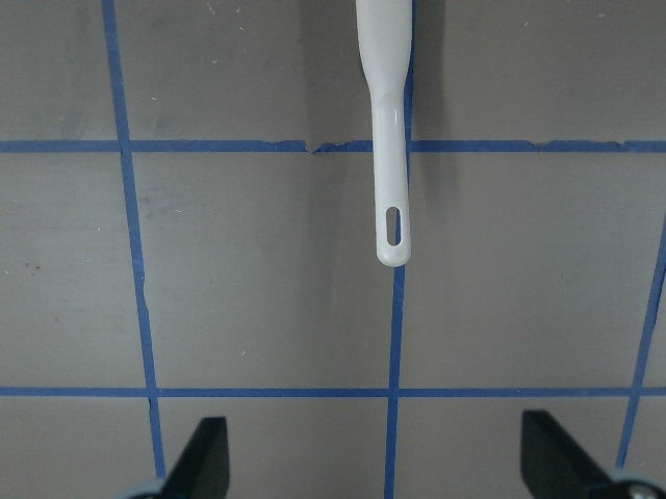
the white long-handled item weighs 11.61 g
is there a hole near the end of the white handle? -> yes, there's an elongated hole near its end.
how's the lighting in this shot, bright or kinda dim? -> it's kinda dim, with soft, muted light over the grey surface.
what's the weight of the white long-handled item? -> 11.61 g
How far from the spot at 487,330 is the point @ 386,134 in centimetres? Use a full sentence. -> A string stretched from the point @ 386,134 to the spot at 487,330 would measure 22.6 cm.
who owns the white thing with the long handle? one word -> unknown
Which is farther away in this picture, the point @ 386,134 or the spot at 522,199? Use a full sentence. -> Of the point @ 386,134 and the spot at 522,199, the camera is farther from the spot at 522,199.
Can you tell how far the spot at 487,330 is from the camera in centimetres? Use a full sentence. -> The camera is separated from the spot at 487,330 by 45.9 cm.
